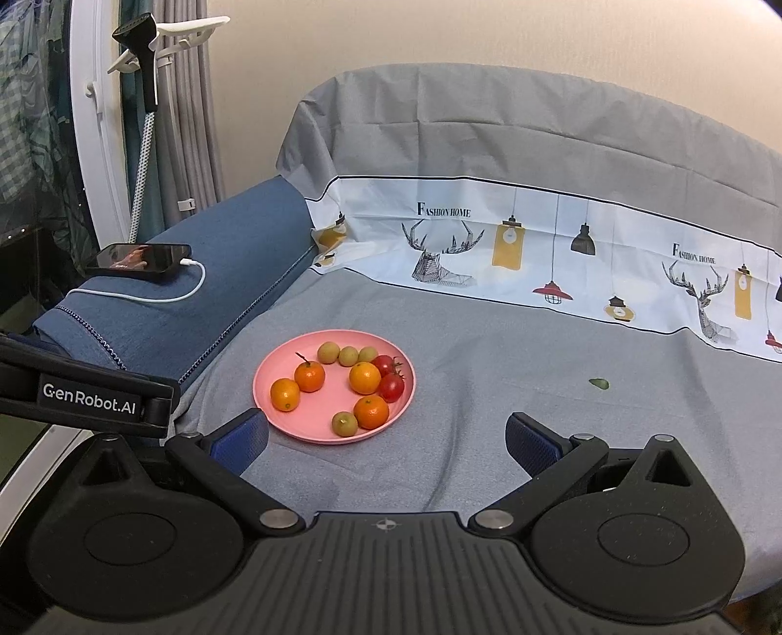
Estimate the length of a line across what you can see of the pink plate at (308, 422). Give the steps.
Physical size ≈ 19.7 cm
Edge pixels: (252, 387), (415, 387)
Size in the image = 415 − 252 = 163 px
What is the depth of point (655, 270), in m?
0.637
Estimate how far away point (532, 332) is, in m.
0.556
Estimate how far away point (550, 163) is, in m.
0.653
